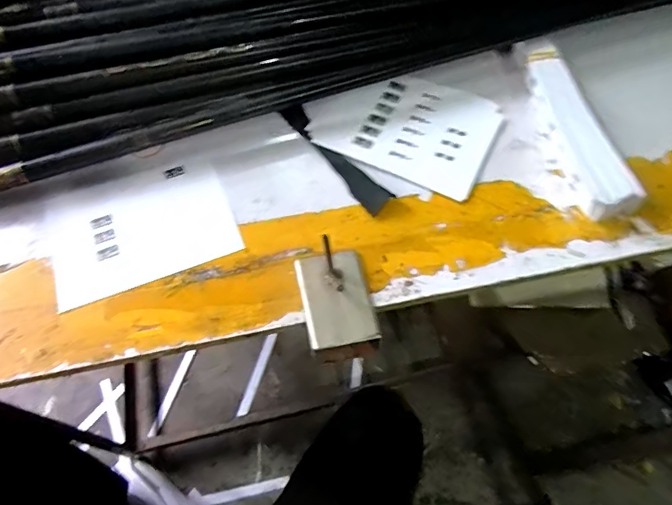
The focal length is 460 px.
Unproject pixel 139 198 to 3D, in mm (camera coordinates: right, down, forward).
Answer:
(-194, -53, 452)

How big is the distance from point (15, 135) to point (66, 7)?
0.563ft

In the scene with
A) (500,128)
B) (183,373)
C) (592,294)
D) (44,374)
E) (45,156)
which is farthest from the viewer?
(183,373)

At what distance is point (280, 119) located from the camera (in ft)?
1.596

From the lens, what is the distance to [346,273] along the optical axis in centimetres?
40.5

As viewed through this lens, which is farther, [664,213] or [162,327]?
[664,213]

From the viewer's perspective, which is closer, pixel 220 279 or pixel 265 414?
pixel 220 279

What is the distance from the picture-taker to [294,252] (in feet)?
1.386

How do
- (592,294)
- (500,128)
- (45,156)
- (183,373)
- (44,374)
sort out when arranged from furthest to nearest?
1. (183,373)
2. (592,294)
3. (500,128)
4. (45,156)
5. (44,374)

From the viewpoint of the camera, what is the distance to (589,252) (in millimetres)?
421

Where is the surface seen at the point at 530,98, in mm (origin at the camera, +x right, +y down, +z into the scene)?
(208, -165, 505)

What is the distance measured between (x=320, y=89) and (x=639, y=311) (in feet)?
2.886

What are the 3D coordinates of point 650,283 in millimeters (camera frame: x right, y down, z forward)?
(638, 63, 967)

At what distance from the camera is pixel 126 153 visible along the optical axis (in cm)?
46.0

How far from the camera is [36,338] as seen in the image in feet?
1.234

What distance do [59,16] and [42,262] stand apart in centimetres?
28.1

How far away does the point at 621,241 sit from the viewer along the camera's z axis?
0.428 meters

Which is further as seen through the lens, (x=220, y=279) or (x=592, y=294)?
(x=592, y=294)

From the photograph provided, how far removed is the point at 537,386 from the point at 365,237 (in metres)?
0.802

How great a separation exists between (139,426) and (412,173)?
34.32 inches

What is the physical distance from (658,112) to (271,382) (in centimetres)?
88.0

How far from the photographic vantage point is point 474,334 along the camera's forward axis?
1097mm

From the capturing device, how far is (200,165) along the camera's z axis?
47.0cm
